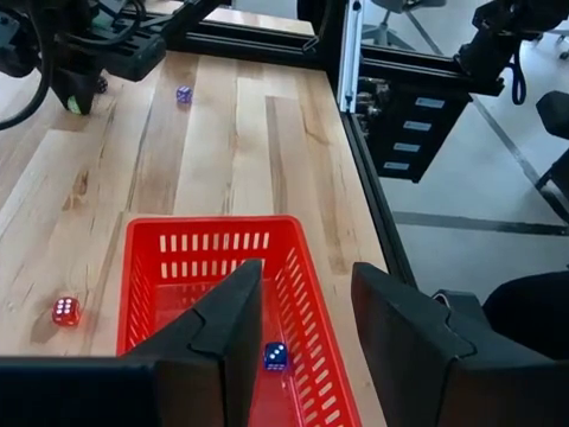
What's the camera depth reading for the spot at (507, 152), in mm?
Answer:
2267
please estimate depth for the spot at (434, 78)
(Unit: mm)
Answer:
589
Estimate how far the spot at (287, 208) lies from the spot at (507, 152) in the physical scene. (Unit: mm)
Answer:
2335
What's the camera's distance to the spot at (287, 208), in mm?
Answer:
359
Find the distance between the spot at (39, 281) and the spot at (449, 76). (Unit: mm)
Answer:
598
